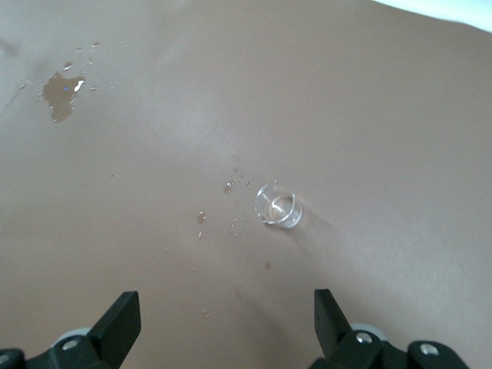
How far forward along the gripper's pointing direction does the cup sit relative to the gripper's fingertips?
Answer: 0.253 m
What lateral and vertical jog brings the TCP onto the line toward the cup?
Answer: right: 0.055 m; up: 0.001 m
